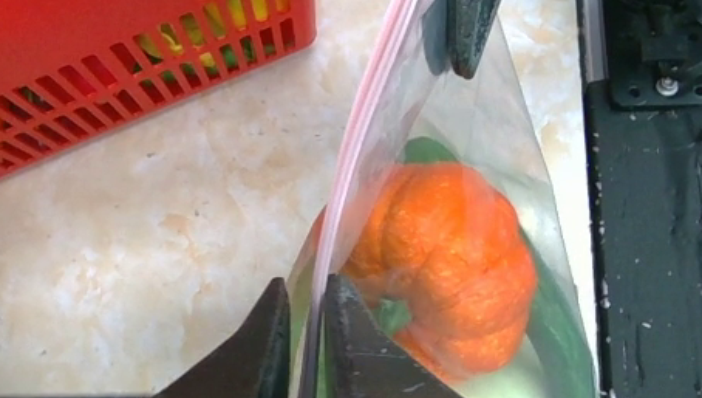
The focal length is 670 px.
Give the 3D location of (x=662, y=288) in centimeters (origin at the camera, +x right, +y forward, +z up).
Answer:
(18.8, 41.5, -5.5)

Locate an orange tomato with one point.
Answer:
[439, 259]

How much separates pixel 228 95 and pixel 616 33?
27.4 cm

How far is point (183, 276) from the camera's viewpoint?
45.1cm

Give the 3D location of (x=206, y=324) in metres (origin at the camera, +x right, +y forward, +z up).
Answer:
(-0.097, 0.438, -0.083)

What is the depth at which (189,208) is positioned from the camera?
46.6 centimetres

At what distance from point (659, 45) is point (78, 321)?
16.92 inches

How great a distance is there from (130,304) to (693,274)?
36.0cm

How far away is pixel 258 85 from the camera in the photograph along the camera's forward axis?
0.491 m

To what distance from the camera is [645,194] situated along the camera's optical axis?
435 mm

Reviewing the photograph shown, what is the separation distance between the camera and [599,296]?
42.3 centimetres

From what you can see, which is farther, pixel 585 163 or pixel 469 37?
pixel 585 163

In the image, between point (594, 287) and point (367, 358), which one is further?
point (594, 287)

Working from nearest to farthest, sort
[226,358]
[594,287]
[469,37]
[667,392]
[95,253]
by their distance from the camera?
[226,358]
[469,37]
[667,392]
[594,287]
[95,253]

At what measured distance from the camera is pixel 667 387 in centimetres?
39.8

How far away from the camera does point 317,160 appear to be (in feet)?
1.535

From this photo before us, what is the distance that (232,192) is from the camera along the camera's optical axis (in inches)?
18.34

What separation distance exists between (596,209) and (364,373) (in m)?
0.376
